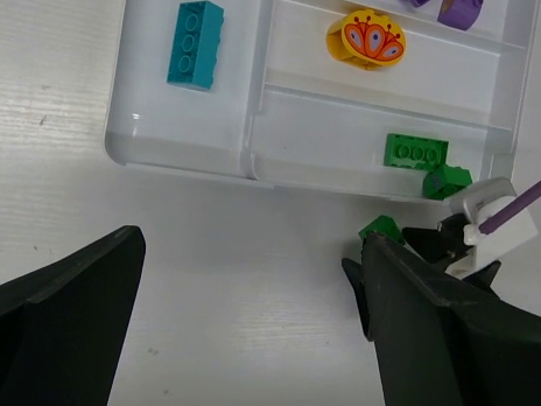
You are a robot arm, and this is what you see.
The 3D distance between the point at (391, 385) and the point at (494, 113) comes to 42.8 centimeters.
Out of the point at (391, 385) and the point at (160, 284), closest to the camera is the point at (391, 385).
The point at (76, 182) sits 35.7 centimeters from the camera.
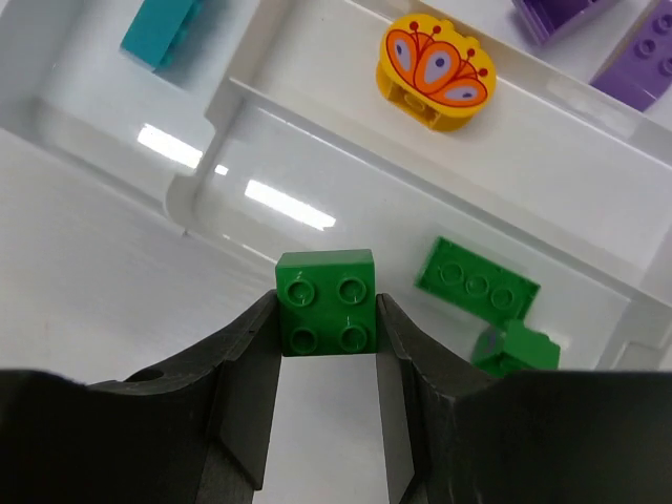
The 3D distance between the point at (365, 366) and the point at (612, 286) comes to 15.3 centimeters.
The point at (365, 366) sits 24.8 centimeters from the camera.
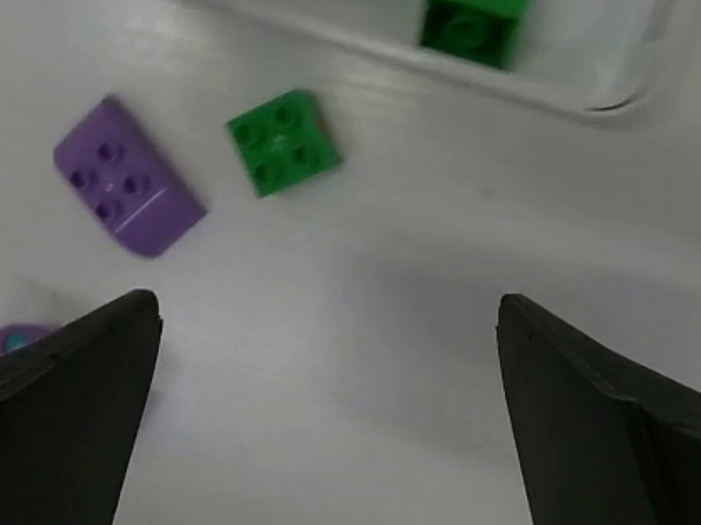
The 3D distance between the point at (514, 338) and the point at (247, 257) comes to 15.7 centimeters.
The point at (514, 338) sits 13.5 centimeters from the camera.
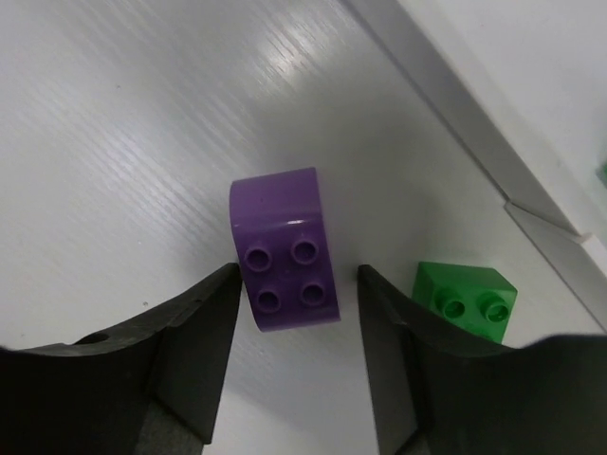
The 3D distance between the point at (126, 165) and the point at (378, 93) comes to 9.4 centimeters.
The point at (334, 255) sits 14.7 centimeters from the camera.
